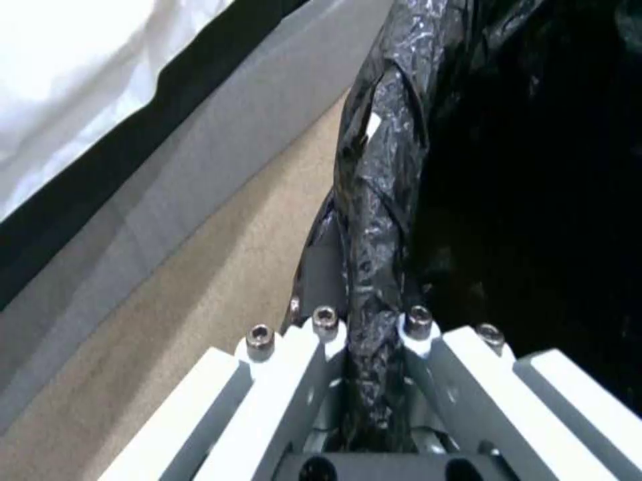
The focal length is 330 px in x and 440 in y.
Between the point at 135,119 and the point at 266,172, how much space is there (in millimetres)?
321

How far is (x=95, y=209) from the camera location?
0.377 meters

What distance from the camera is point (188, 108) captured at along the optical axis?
46.4 centimetres

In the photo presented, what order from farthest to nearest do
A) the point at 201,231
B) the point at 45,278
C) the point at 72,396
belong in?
the point at 201,231 > the point at 72,396 > the point at 45,278

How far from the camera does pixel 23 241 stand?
12.05 inches

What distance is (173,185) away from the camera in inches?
20.38

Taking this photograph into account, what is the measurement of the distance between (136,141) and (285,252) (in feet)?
0.882

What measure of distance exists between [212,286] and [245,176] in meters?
0.188

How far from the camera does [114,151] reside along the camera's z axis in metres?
0.365

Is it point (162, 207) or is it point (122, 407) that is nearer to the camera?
point (122, 407)

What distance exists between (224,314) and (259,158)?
0.255 meters

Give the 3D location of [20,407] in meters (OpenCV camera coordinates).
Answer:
(-0.418, 0.175, 0.450)

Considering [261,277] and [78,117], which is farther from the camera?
[261,277]

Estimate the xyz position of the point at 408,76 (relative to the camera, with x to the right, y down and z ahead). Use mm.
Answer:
(31, -44, 117)

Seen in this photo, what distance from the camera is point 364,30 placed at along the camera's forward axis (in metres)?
0.767

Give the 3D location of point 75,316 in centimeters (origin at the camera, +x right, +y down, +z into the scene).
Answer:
(-35.6, 8.3, 46.8)

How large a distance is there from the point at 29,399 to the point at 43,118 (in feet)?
1.197

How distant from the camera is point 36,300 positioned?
1.357ft

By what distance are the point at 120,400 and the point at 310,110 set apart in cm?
53.7

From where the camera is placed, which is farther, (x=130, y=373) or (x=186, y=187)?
(x=186, y=187)

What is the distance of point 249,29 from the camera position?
1.719ft

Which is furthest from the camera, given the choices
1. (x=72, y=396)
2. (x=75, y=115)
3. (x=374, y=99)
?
(x=72, y=396)

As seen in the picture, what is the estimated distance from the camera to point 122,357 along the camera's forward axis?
0.490m
